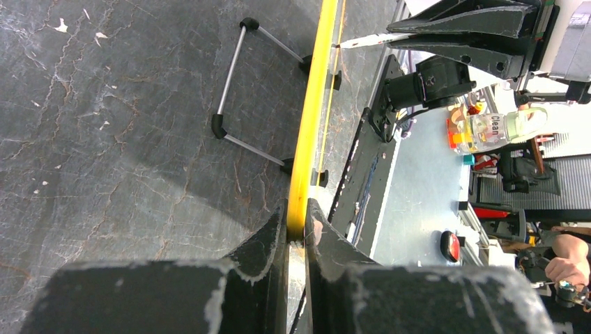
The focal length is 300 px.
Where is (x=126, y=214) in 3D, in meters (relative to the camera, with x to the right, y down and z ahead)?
(-0.142, 0.038, 0.245)

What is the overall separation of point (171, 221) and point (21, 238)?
0.328 feet

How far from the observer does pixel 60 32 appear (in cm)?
22.4

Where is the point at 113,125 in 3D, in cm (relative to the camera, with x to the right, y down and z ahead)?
(-15.2, -3.5, 24.4)

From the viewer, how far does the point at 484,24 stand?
0.818 ft

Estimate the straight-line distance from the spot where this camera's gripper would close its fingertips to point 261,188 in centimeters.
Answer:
20.6

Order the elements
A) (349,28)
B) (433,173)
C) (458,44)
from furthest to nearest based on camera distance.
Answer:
1. (433,173)
2. (349,28)
3. (458,44)

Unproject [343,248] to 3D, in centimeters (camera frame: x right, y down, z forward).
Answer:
(1.3, 2.3, 8.7)

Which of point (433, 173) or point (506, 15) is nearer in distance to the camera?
point (506, 15)

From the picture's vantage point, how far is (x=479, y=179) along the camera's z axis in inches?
129.10

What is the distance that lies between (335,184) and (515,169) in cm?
325.7

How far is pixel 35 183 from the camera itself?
0.206 metres

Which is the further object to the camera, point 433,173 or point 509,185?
point 509,185

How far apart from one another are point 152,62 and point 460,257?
2.806 ft

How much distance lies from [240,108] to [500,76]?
25.4cm

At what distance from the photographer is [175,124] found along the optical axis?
11.13 inches

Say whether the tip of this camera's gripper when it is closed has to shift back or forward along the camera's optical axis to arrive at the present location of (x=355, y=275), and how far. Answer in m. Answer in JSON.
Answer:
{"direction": "back", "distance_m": 0.116}

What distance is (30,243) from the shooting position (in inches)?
7.90

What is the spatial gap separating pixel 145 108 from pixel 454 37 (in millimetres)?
288

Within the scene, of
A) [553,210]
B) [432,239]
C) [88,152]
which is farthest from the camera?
[553,210]

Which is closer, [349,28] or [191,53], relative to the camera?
[191,53]

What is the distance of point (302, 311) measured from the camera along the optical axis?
0.176 ft

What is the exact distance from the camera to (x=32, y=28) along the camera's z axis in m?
0.213

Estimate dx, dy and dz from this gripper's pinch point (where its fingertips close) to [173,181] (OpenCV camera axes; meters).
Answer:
(-0.115, -0.006, 0.127)

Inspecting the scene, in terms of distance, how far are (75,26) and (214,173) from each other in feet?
0.535

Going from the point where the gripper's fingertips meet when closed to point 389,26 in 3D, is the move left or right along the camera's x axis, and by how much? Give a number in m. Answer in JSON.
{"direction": "right", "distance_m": 0.093}

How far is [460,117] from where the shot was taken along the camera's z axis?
88.4 cm
